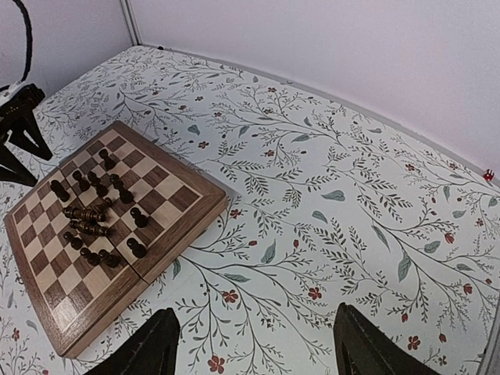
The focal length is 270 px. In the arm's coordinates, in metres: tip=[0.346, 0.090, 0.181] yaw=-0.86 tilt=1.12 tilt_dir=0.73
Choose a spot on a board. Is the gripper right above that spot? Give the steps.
Board: at (58, 289)
Where the gripper would land: (263, 349)
Gap right in the image ≈ -0.243 m
Gap up in the image ≈ 0.044 m
Image right, in the arm's axes = (cos(yaw), sin(yaw)) = (cos(-0.86), sin(-0.86)) = (0.652, -0.758)
Image up, in the arm's axes = (-sin(yaw), cos(yaw)) = (0.758, 0.652)
Move = gap right × image right + gap up × image up = -0.243 × (0.652, -0.758) + 0.044 × (0.758, 0.652) = (-0.125, 0.213) m
Goal = tip + move = (0.346, 0.090) + (-0.125, 0.213) = (0.221, 0.303) m
Length of the move = √((-0.125)² + 0.213²) = 0.247 m
Lined up (within 0.02 m)? 0.247 ≥ 0.02, so no
